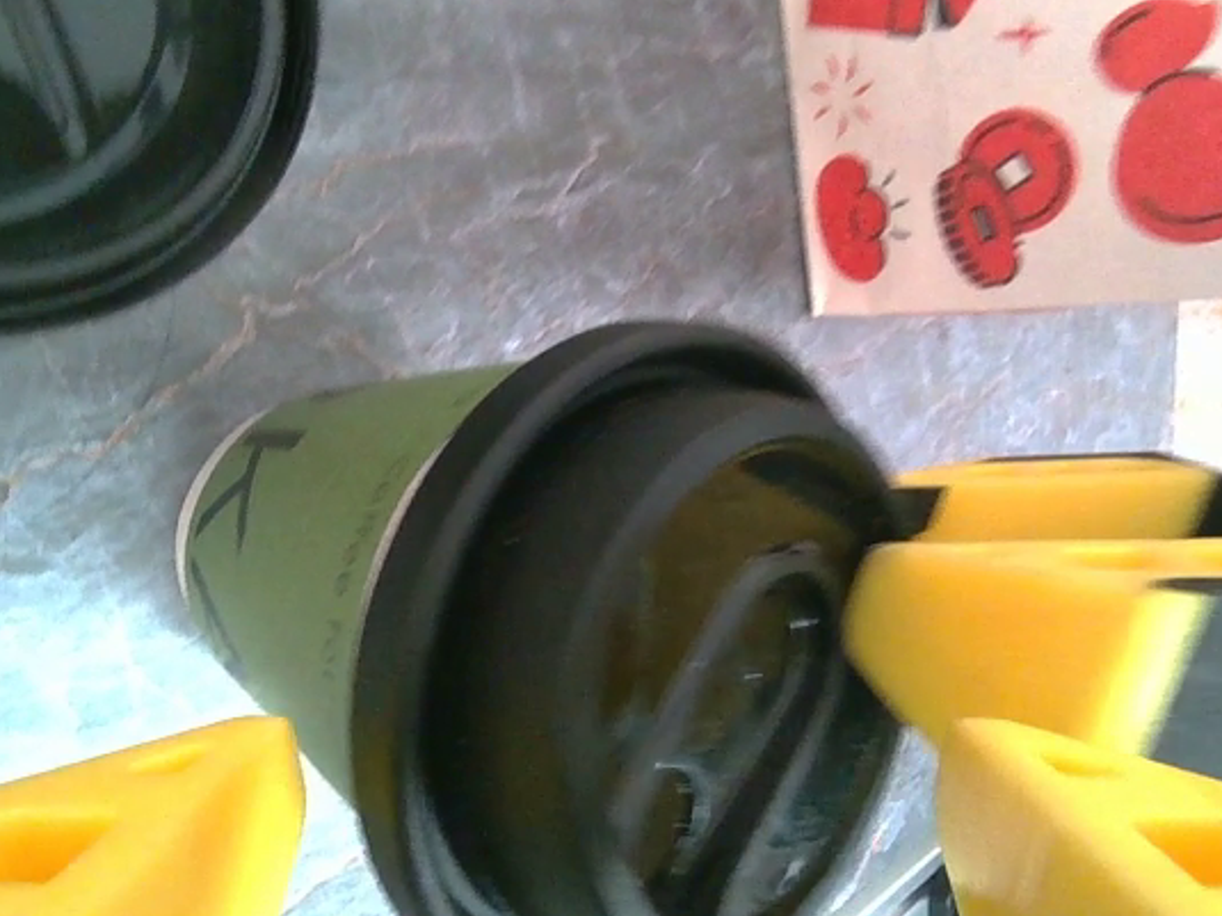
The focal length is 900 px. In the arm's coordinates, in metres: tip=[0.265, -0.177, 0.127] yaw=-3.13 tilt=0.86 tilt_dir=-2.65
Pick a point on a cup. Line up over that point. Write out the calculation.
Cup: pixel (320, 540)
Spot straight below the gripper: (617, 759)
Offset right in the image: about -0.009 m
Offset up in the image: about 0.018 m
Image right, in the arm's axes = (cos(yaw), sin(yaw)) = (cos(-3.13), sin(-3.13)) = (-1.000, -0.012)
Image up, in the arm's axes = (-sin(yaw), cos(yaw)) = (0.012, -1.000)
Move = offset right * image right + offset up * image up = -0.009 * (-1.000, -0.012) + 0.018 * (0.012, -1.000) = (0.009, -0.018) m
New position = tip + move = (0.265, -0.177) + (0.009, -0.018) = (0.274, -0.195) m
Distance to move = sqrt(0.009^2 + (-0.018)^2) = 0.02012 m
Lined up already (within 0.02 m)? 0.02012 >= 0.02, so no
